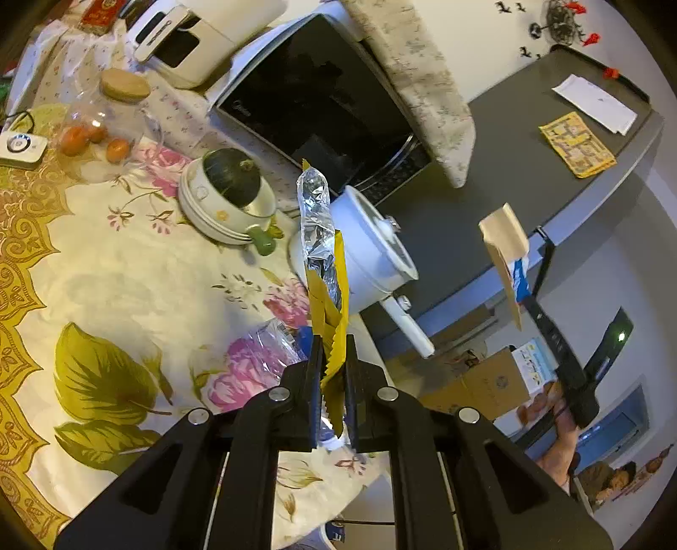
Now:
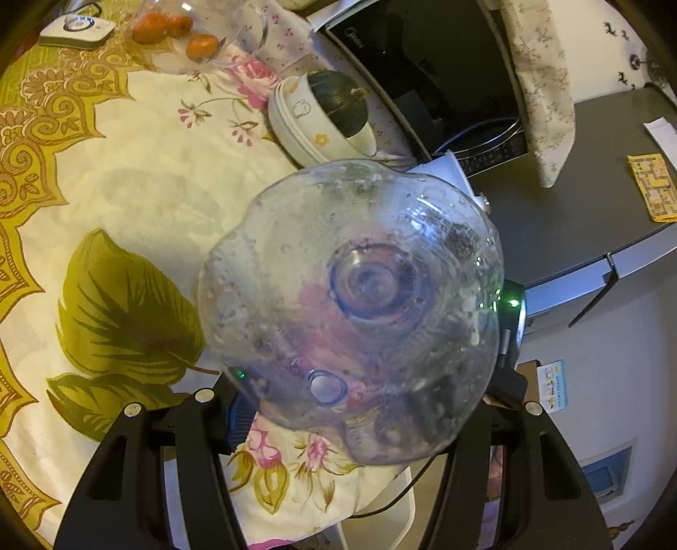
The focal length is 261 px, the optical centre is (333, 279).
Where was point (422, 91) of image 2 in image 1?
[313, 138]
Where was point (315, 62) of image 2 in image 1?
[215, 138]
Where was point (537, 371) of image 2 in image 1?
[512, 355]
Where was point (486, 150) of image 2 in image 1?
[389, 171]
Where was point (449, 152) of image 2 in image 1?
[347, 188]
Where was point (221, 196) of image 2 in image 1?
[150, 283]
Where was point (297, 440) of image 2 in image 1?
hidden
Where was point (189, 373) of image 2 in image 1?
[149, 415]
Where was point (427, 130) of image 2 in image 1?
[328, 171]
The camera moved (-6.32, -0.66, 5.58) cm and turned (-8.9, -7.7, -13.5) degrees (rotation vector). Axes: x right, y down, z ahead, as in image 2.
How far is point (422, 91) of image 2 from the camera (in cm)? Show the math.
In image 1: (313, 138)
Lens distortion: too large to triangulate
Estimated depth ≈ 34.6 cm
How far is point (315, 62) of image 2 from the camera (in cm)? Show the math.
In image 1: (215, 138)
Lens distortion: too large to triangulate
Estimated depth ≈ 31.5 cm
